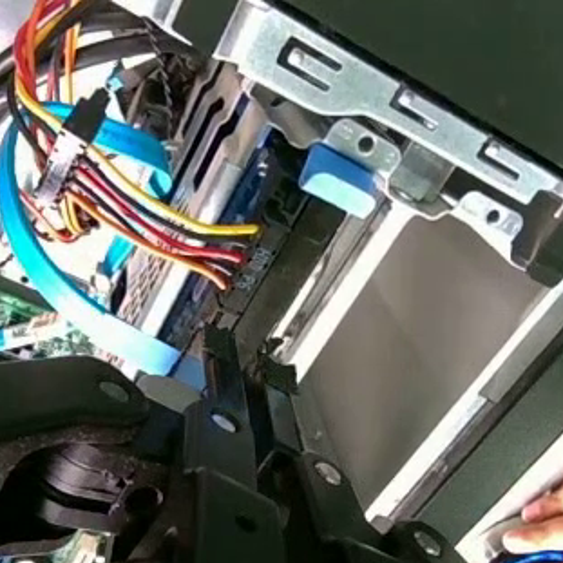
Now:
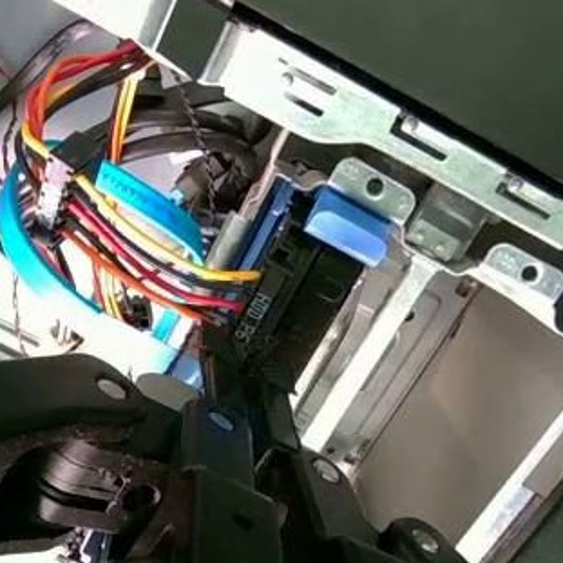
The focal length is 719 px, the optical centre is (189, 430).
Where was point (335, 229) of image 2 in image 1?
[333, 189]
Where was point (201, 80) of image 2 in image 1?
[216, 53]
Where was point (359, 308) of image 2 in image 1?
[339, 243]
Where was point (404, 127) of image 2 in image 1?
[402, 100]
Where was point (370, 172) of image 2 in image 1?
[362, 131]
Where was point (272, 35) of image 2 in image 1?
[286, 14]
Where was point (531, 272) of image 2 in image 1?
[495, 215]
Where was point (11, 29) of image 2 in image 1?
out of view
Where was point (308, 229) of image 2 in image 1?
[305, 186]
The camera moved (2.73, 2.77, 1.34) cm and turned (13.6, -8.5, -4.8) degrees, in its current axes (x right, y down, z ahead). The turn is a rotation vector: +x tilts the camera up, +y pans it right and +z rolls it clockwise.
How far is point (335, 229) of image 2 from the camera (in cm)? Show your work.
Same point in image 1: (333, 189)
Lens distortion: small
Without the rotation = (333, 189) rotated by (-13.6, 8.5, 4.8) degrees = (451, 379)
Disparity in y = 379 − 229 = 150 px
Pixels from centre = 379 − 430 = -51 px
Depth = (focal length × move down − pixels from centre × move ahead) / disparity = (719 × 2.77 − (-51) × 1.34) / 150 = (1991.63 − (-68.34)) / 150 = 2059.97 / 150 = 13.7 cm
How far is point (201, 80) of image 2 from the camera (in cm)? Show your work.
Same point in image 1: (216, 53)
Lens distortion: small
Without the rotation = (216, 53) rotated by (-13.6, 8.5, 4.8) degrees = (340, 253)
Disparity in y = 253 − 80 = 173 px
Pixels from centre = 253 − 430 = -177 px
Depth = (focal length × move down − pixels from centre × move ahead) / disparity = (719 × 2.77 − (-177) × 1.34) / 173 = (1991.63 − (-237.18)) / 173 = 2228.81 / 173 = 12.9 cm
